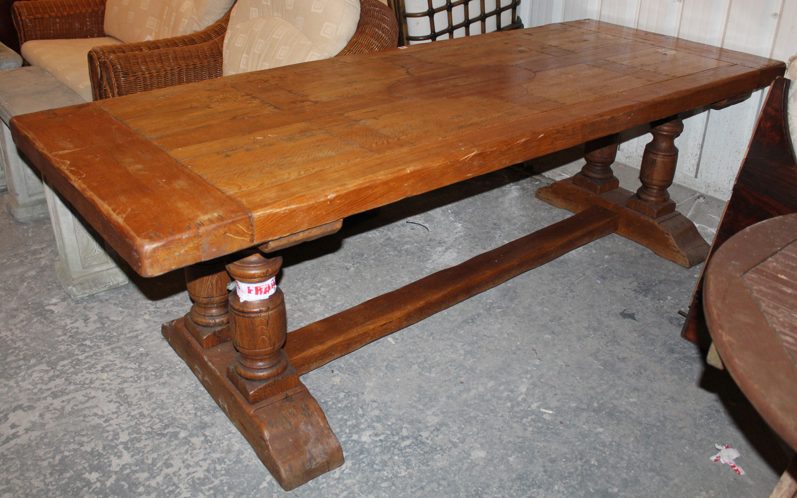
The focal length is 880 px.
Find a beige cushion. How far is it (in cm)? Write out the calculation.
Location: (66, 60)
Endpoints: (21, 50), (88, 64)
Span in pixels = sqrt((88 - 21)^2 + (64 - 50)^2) = 68 px
Physical span ≈ 33.0 cm
Depth = focal length * physical span / span in pixels = 880 * 33.0 / 68 = 427.1 cm
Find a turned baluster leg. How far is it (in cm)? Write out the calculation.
Location: (259, 328)
Endpoints: (253, 250), (264, 398)
Span in pixels = sqrt((264 - 253)^2 + (398 - 250)^2) = 148 px
Physical span ≈ 40.3 cm
Depth = focal length * physical span / span in pixels = 880 * 40.3 / 148 = 239.6 cm
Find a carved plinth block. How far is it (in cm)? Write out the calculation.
Location: (264, 420)
Endpoints: (163, 324), (327, 471)
Span in pixels = sqrt((327 - 163)^2 + (471 - 324)^2) = 220 px
Physical span ≈ 61.4 cm
Depth = focal length * physical span / span in pixels = 880 * 61.4 / 220 = 245.6 cm
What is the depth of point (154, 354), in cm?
288.6
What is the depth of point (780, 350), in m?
1.652
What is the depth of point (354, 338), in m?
2.766
